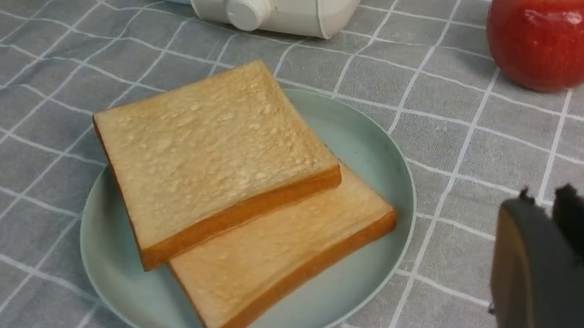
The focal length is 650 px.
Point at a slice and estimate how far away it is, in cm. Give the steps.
Location: (216, 153)
Endpoints: (120, 192), (309, 127)
Size in pixels = √((309 − 120)² + (192 − 127)²) = 200 px
Actual size ≈ 11.2 cm
Depth = focal length × actual size / size in pixels = 650 × 11.2 / 200 = 36.4 cm
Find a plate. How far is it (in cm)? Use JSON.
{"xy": [143, 295], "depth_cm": 34.4}
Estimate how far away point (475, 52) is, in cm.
47.6
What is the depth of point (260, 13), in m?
0.463
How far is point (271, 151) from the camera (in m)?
0.372
